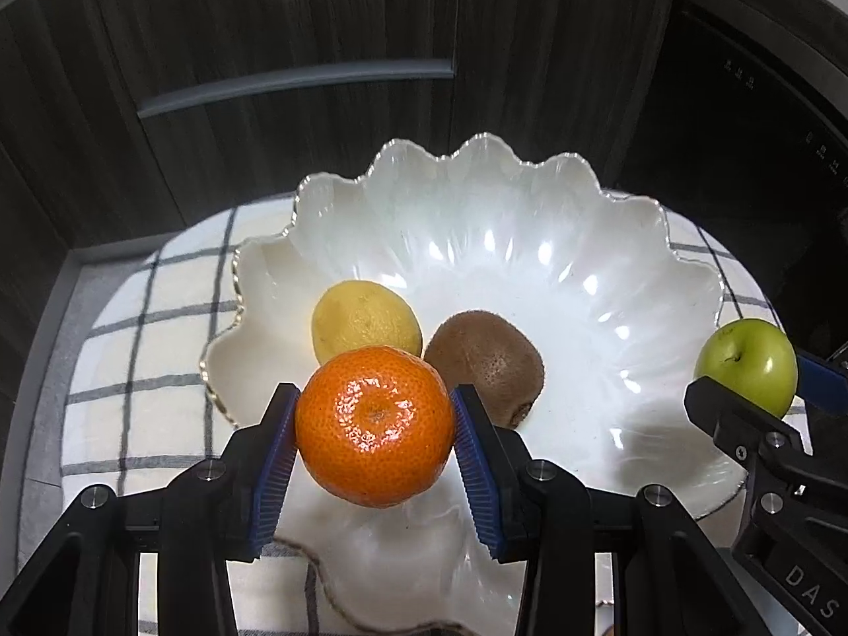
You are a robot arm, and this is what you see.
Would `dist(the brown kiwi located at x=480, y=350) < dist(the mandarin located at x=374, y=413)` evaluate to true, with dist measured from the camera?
no

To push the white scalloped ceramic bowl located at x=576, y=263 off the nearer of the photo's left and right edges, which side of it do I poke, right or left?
left

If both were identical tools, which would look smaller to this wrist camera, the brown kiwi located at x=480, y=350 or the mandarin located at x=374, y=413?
the brown kiwi

